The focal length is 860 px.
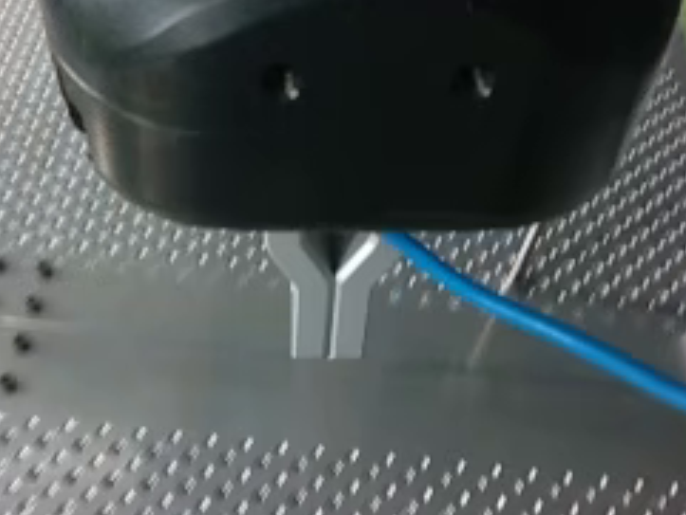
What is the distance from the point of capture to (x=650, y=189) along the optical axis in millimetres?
684

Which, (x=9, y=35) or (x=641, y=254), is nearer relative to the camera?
(x=641, y=254)

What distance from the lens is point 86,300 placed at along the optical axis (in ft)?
1.735

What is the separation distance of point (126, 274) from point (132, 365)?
73 mm

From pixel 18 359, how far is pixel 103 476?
0.095 m

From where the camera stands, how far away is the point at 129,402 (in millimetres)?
482

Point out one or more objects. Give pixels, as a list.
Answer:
- blue cable (590, 351)

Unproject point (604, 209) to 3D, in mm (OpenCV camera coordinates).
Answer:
(192, -35, 660)

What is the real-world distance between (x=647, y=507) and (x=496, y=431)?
0.088 meters

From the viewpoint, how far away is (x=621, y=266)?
2.036ft

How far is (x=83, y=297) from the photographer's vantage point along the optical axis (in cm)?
53.0

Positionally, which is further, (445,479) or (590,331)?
(590,331)

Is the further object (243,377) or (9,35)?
(9,35)

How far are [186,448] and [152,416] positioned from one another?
0.028 m

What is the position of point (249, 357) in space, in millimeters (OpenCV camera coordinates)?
(-57, 60, 517)

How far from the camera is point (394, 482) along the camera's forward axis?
0.473m

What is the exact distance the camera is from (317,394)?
19.94 inches

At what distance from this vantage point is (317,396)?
0.505 meters
